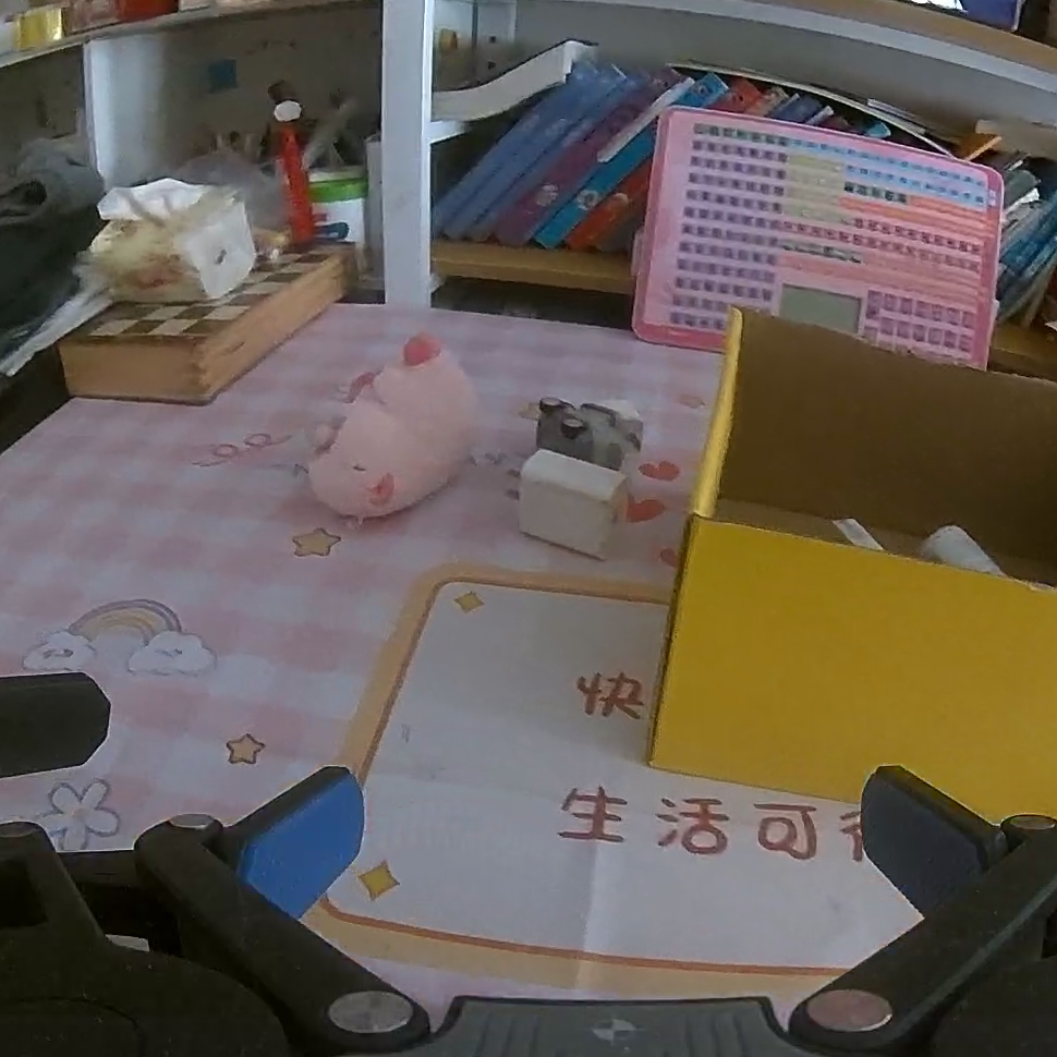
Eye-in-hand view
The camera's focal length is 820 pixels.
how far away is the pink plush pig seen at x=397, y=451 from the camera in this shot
approximately 41.3 cm
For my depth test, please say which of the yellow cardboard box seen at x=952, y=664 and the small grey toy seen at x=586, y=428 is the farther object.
the small grey toy
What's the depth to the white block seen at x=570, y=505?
approximately 41.4 cm
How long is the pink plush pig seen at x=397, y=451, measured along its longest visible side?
approximately 10.6 cm
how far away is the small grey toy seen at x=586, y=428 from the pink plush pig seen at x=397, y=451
approximately 10.9 cm
